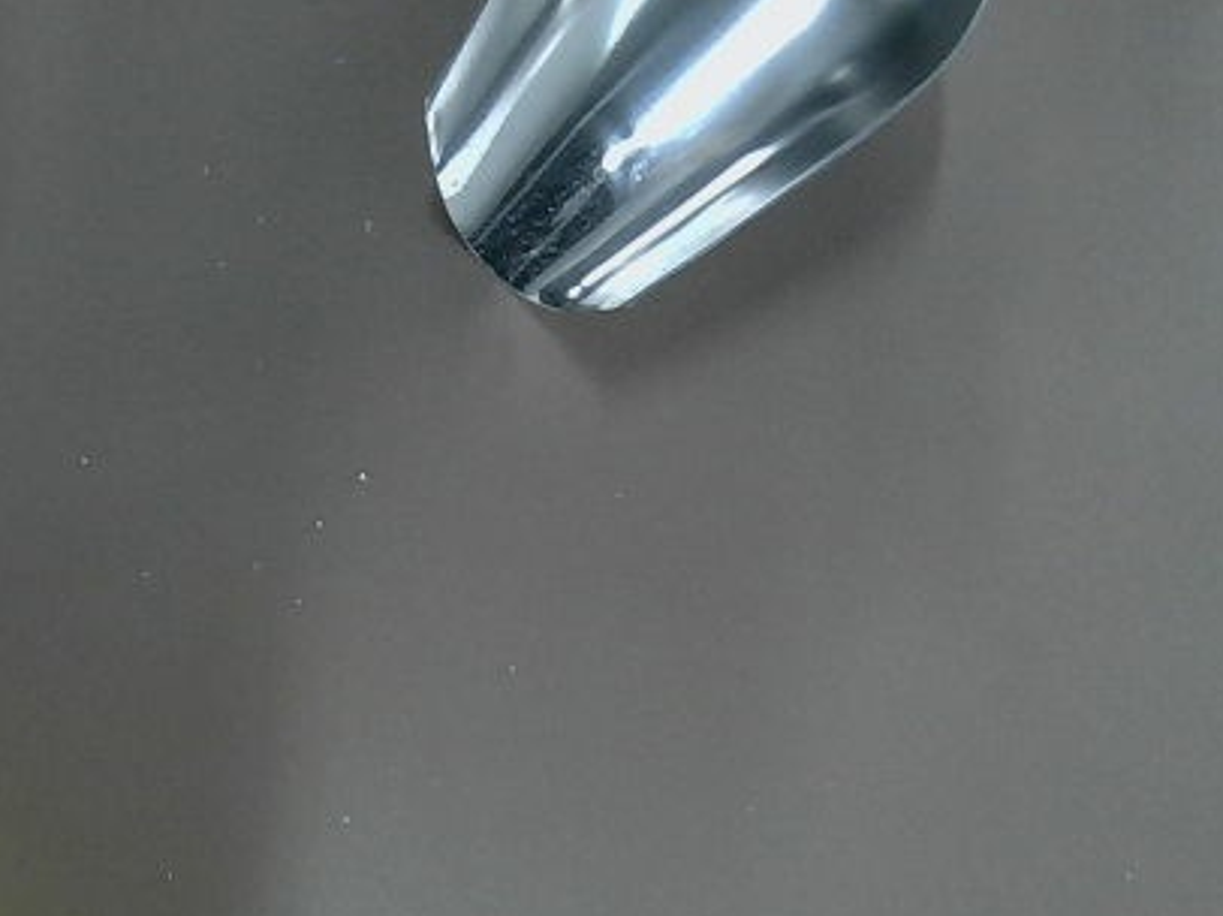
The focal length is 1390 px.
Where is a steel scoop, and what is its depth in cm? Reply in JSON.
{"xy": [694, 34], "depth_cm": 33.0}
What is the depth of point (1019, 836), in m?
0.354
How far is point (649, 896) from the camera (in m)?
0.354
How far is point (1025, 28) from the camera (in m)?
0.354
